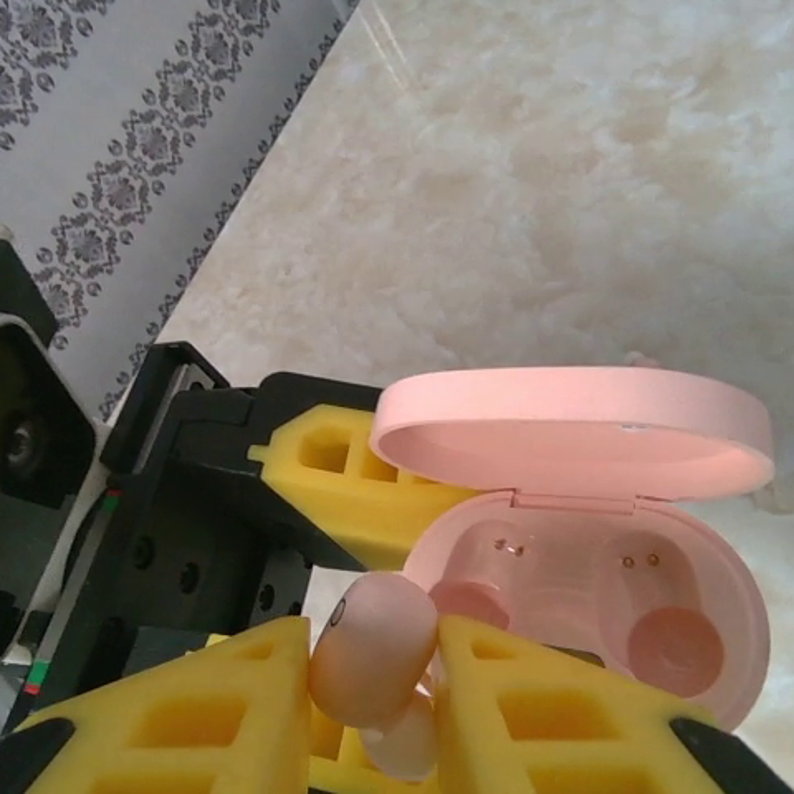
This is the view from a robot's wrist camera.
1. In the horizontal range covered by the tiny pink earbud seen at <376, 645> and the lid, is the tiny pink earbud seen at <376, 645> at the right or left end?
left
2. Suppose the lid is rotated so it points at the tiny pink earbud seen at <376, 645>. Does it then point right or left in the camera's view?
left
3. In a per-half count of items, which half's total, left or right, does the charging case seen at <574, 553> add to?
right
